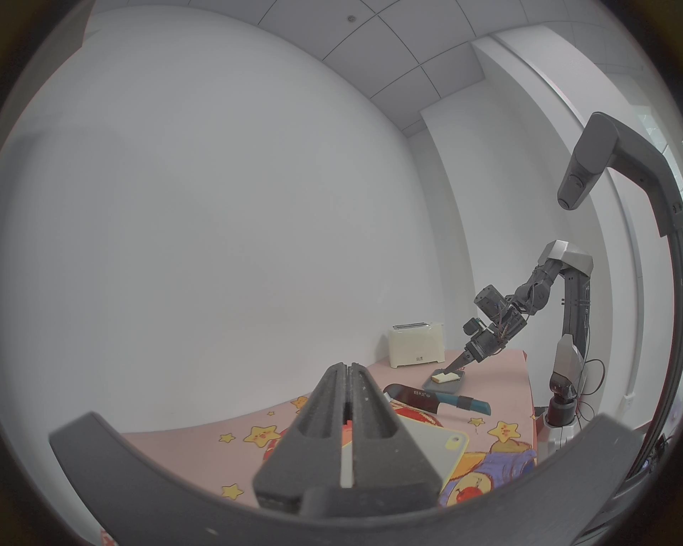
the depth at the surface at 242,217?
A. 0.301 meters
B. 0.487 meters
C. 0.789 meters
B.
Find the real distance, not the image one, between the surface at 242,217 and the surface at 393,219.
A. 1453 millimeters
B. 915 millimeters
B.
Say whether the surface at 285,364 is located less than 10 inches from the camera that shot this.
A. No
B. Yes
A.
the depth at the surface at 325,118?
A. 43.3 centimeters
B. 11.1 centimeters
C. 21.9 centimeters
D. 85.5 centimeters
D.
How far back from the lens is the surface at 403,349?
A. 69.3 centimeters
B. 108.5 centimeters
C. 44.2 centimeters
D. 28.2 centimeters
A.
